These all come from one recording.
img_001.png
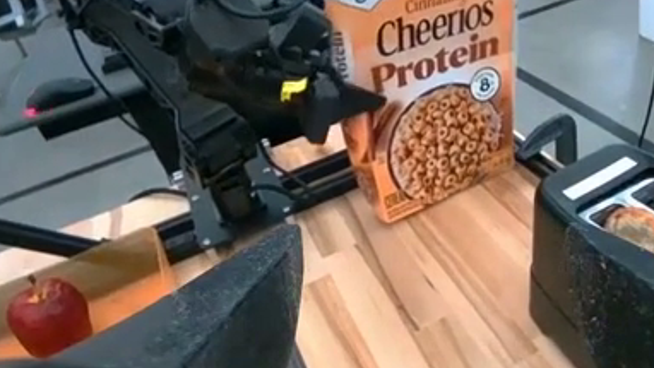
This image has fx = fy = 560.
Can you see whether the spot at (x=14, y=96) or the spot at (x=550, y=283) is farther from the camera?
spot at (x=14, y=96)
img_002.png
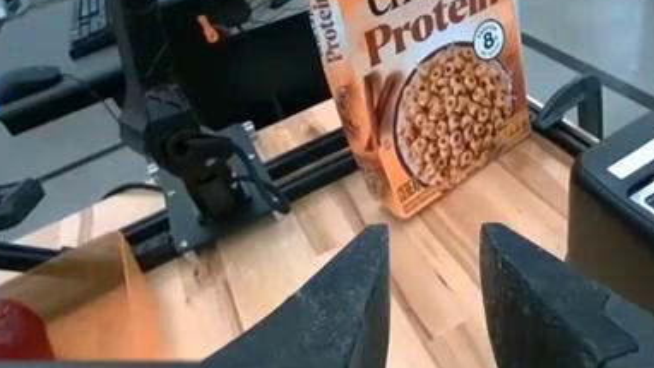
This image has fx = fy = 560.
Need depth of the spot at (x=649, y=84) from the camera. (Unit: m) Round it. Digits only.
1.93
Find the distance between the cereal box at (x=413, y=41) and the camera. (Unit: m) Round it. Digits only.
0.51
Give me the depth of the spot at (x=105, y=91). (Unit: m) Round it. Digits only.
1.01
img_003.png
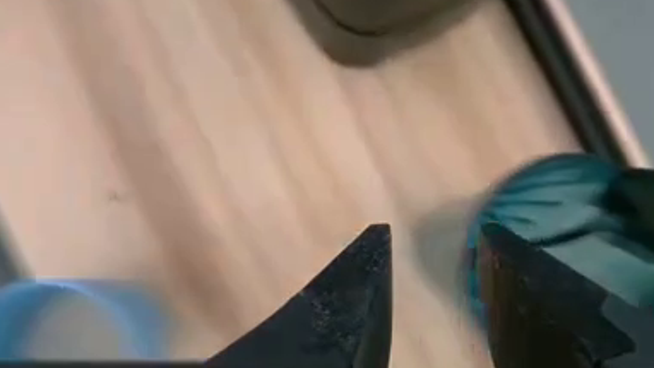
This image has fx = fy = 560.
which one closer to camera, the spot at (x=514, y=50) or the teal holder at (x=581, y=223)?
teal holder at (x=581, y=223)
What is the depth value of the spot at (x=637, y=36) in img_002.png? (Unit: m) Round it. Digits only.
2.19
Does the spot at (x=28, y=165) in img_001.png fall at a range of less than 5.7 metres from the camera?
Yep
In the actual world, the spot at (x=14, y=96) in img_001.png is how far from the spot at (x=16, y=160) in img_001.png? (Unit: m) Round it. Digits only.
2.01
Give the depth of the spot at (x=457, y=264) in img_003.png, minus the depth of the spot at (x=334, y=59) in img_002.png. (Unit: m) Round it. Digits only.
-0.11
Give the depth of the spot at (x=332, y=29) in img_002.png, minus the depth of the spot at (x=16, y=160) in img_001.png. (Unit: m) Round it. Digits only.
-2.49
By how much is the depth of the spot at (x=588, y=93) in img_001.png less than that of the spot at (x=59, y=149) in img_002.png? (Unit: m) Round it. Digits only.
0.51
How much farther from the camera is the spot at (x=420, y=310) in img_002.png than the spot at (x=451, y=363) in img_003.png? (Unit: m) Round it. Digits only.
0.14
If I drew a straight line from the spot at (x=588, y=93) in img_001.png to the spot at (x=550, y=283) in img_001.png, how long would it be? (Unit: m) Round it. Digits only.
2.11
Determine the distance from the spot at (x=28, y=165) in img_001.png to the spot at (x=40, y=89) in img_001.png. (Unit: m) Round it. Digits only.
2.01
